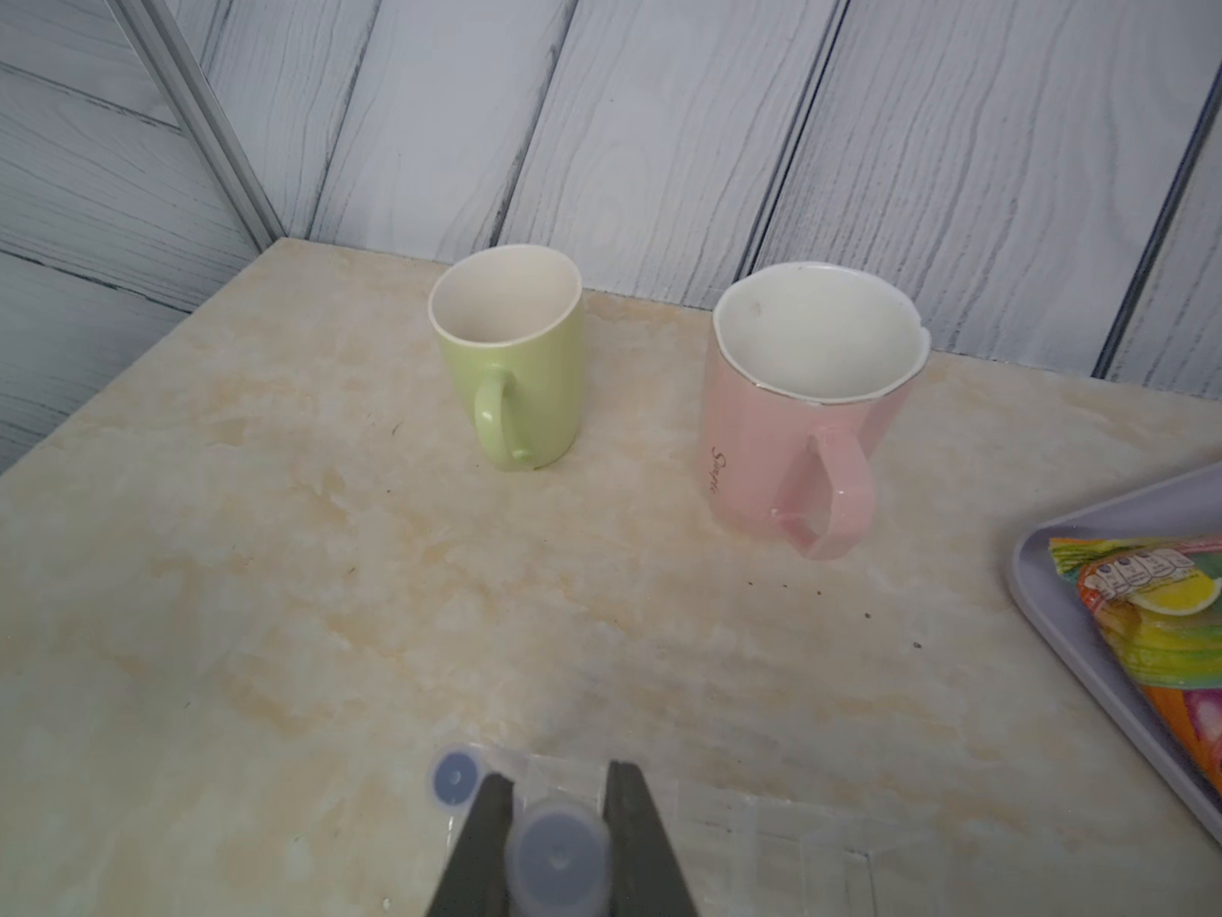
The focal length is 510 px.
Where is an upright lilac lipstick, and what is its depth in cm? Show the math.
Position in the image: (558, 861)
Opposite edges: (505, 855), (611, 855)
Size in pixels = 611 − 505 = 106 px
Physical size ≈ 1.5 cm
Distance = focal length × physical size ÷ size in pixels = 510 × 1.5 ÷ 106 = 7.2 cm
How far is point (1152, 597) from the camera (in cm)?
21.2
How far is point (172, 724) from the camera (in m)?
0.27
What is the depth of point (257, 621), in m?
0.29
